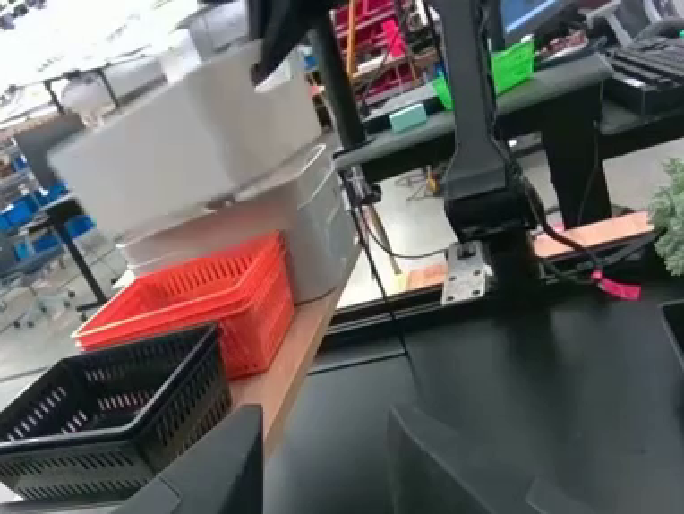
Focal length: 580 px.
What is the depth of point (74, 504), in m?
0.345
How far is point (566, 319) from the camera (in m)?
0.579
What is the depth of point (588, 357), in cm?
51.8
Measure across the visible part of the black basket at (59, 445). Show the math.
Actual size ≈ 16.5 cm
Opposite edges: (19, 492), (215, 328)
Size in pixels = √((215 − 19)² + (492 − 328)²) = 256 px
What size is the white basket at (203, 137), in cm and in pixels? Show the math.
Actual size ≈ 21.5 cm
Opposite edges: (83, 205), (303, 79)
Size in pixels = √((303 − 83)² + (205 − 79)²) = 254 px
